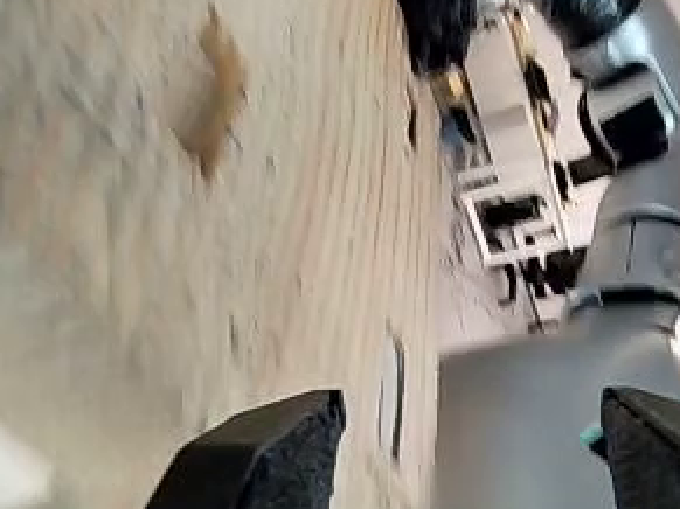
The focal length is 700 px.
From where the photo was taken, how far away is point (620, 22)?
0.448 m

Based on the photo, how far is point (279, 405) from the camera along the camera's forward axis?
0.088 meters

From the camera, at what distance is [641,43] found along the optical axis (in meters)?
0.453

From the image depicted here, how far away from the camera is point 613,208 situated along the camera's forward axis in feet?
1.530
